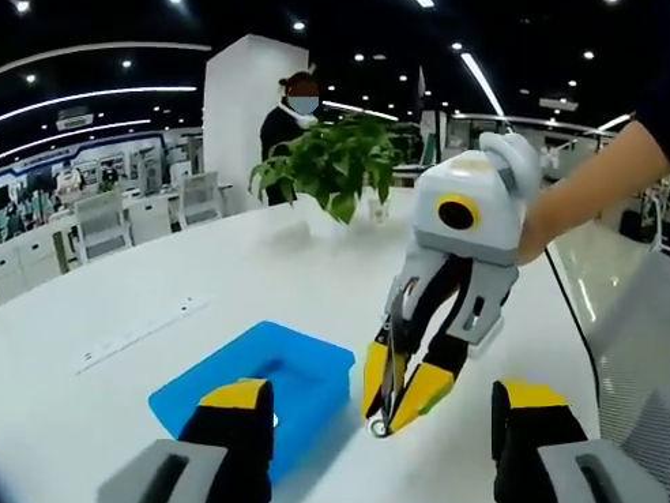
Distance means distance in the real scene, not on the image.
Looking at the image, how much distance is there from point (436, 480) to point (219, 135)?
11.926ft

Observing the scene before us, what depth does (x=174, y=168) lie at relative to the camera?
3.07 meters

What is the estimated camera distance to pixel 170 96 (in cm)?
407.7

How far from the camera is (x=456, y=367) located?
14.7cm

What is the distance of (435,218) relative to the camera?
0.568 ft

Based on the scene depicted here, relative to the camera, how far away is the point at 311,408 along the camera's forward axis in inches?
8.05

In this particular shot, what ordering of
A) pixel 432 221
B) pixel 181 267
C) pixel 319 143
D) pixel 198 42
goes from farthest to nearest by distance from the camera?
pixel 198 42 > pixel 319 143 > pixel 181 267 > pixel 432 221

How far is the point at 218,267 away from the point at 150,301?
18.7 centimetres

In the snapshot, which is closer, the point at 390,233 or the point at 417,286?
the point at 417,286

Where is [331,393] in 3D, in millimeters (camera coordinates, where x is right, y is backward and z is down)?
(-6, -231, 123)

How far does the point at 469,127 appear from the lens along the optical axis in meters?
4.74

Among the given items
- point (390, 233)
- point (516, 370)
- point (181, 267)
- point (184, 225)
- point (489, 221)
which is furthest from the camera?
point (184, 225)

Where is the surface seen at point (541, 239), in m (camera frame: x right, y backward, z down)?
(0.176, -0.202, -0.011)

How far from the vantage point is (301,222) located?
991mm

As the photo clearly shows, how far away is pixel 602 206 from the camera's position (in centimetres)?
17.5

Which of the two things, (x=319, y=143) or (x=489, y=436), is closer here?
(x=489, y=436)

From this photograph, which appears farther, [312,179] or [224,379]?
[312,179]

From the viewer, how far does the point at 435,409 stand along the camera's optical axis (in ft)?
0.76

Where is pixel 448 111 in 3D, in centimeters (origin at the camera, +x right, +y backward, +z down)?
(211.8, -481.4, -276.7)

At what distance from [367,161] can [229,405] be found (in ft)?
2.12

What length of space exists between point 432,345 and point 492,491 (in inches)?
5.44

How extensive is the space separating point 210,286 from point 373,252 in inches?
14.59

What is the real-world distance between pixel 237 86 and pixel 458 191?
3422 millimetres
